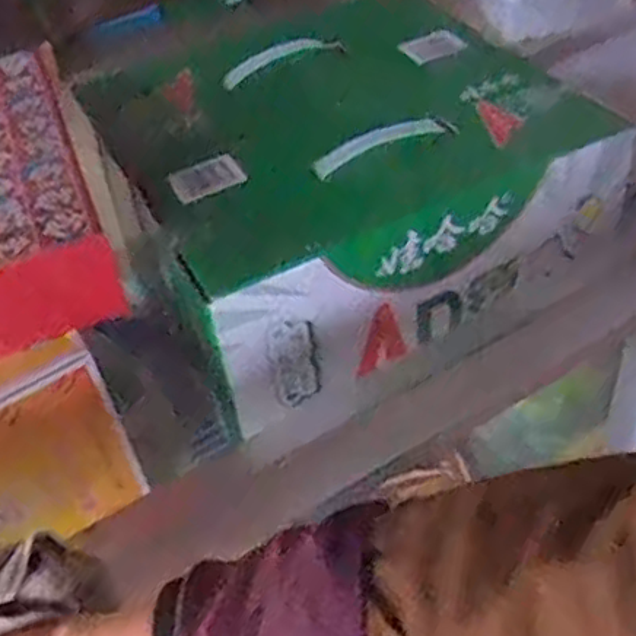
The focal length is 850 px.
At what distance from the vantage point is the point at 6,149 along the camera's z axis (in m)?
0.569

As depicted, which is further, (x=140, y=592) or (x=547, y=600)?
(x=140, y=592)

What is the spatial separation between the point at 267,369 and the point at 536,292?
22.2cm

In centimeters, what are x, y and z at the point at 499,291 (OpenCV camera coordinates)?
(13.5, -2.0, 63.4)

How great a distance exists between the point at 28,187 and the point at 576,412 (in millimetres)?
671

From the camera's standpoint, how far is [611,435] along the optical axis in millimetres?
976

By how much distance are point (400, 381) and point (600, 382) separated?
402 mm

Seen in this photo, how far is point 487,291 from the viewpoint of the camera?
628 mm

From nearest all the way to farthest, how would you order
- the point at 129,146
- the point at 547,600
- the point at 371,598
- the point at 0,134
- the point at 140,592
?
1. the point at 547,600
2. the point at 371,598
3. the point at 140,592
4. the point at 0,134
5. the point at 129,146

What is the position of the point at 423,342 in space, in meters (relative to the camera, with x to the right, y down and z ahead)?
(0.077, 0.017, 0.624)

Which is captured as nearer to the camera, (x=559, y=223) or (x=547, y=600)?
(x=547, y=600)

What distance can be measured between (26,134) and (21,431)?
20.3 cm

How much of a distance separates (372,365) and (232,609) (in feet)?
0.935

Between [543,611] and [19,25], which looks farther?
[19,25]

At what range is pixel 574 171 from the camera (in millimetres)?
601

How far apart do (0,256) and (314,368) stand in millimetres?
223

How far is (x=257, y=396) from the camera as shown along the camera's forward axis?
1.908ft

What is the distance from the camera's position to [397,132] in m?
0.604

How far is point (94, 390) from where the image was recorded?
1.799 feet

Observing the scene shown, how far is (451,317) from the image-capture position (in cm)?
62.8

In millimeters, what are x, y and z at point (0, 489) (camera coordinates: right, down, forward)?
(-208, 112, 559)

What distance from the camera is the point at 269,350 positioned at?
570 millimetres

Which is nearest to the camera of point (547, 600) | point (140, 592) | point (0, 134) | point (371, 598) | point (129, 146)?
point (547, 600)
